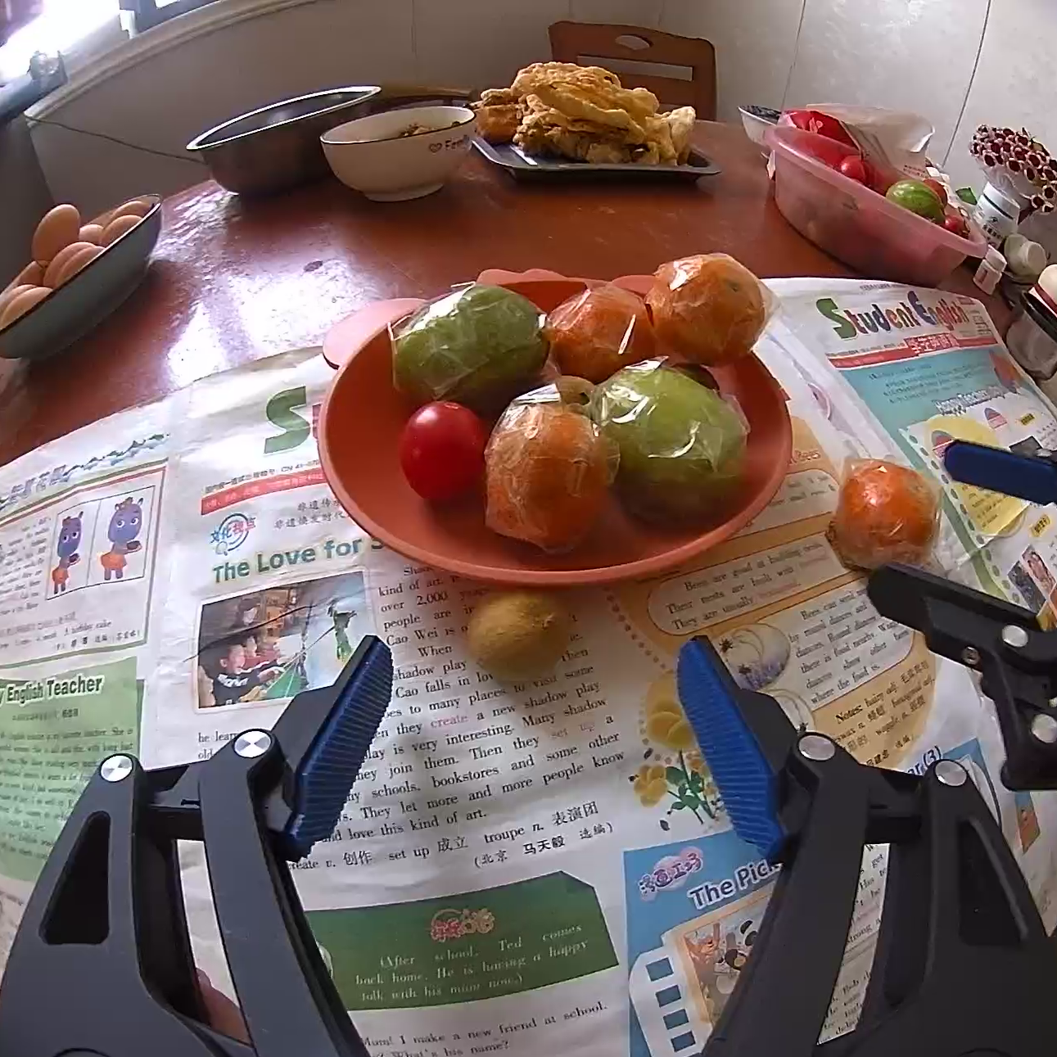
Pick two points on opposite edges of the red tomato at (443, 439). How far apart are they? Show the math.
Physical size: about 2.9 cm
Edges: (436, 499), (448, 401)
Size in the image = sqrt((448 - 436)^2 + (499 - 401)^2) = 99 px
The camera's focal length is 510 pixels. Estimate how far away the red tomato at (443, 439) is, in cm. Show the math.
Depth = focal length * physical size / size in the image = 510 * 2.9 / 99 = 14.9 cm
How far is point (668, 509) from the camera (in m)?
0.144
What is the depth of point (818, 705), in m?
0.131
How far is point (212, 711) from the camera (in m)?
0.122
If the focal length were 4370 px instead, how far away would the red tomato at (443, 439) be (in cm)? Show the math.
Depth = focal length * physical size / size in the image = 4370 * 2.9 / 99 = 128.0 cm
